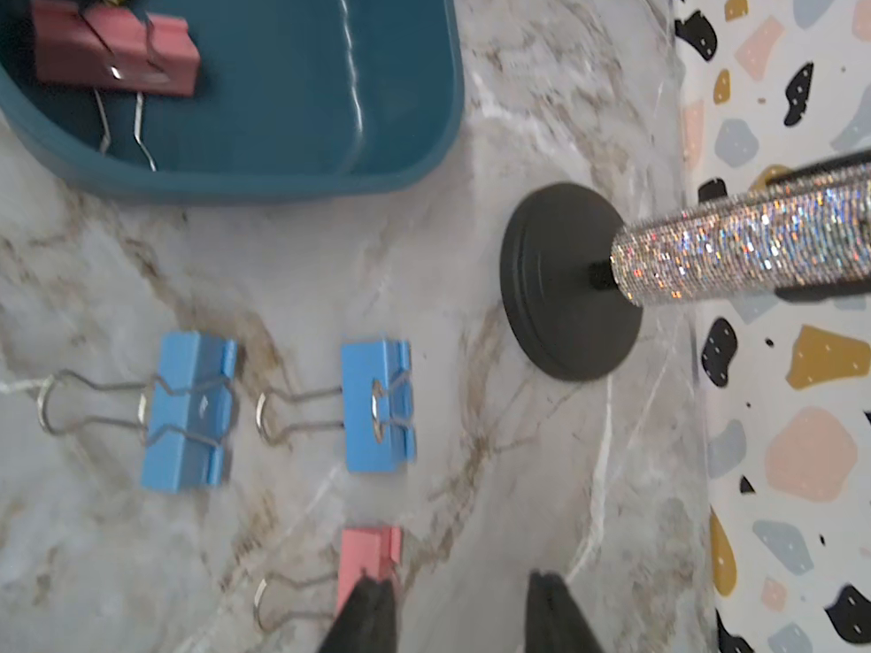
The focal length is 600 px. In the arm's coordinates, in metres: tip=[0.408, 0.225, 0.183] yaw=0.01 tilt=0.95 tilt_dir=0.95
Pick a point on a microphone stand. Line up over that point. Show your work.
Microphone stand: at (574, 280)
Where the gripper would land: (181, 504)
Offset right in the picture ≈ 0.192 m
Offset up in the picture ≈ 0.103 m
Picture right, in the arm's axes = (cos(yaw), sin(yaw)) = (cos(0.01), sin(0.01)) = (1.000, 0.010)
Picture up, in the arm's axes = (-sin(yaw), cos(yaw)) = (-0.010, 1.000)
Move = offset right * picture right + offset up * picture up = 0.192 * (1.000, 0.010) + 0.103 * (-0.010, 1.000) = (0.191, 0.105) m
Target = tip + move = (0.408, 0.225) + (0.191, 0.105) = (0.599, 0.330) m
Distance to move = sqrt(0.191^2 + 0.105^2) = 0.218 m
Already lined up (within 0.02 m)? 0.218 >= 0.02, so no
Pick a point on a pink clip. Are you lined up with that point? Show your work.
Pink clip: at (370, 555)
Where the gripper would land: (181, 504)
Offset right in the picture ≈ 0.070 m
Offset up in the picture ≈ -0.022 m
Picture right, in the arm's axes = (cos(yaw), sin(yaw)) = (cos(0.01), sin(0.01)) = (1.000, 0.010)
Picture up, in the arm's axes = (-sin(yaw), cos(yaw)) = (-0.010, 1.000)
Move = offset right * picture right + offset up * picture up = 0.070 * (1.000, 0.010) + (-0.022) * (-0.010, 1.000) = (0.070, -0.021) m
Target = tip + move = (0.408, 0.225) + (0.070, -0.021) = (0.478, 0.204) m
Distance to move = sqrt(0.070^2 + (-0.021)^2) = 0.073 m
Lined up (within 0.02 m)? 0.073 >= 0.02, so no
